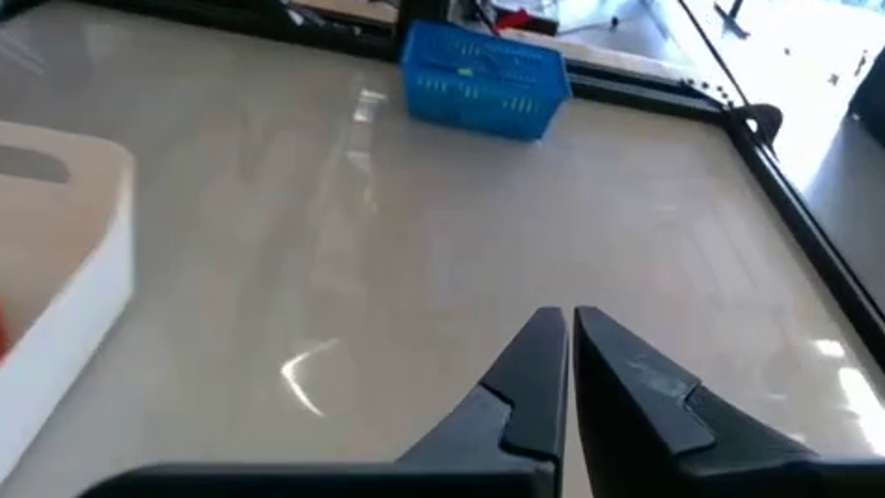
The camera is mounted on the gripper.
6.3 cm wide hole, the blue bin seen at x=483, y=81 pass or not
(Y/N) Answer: N
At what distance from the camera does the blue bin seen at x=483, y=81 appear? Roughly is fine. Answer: Around 53 cm
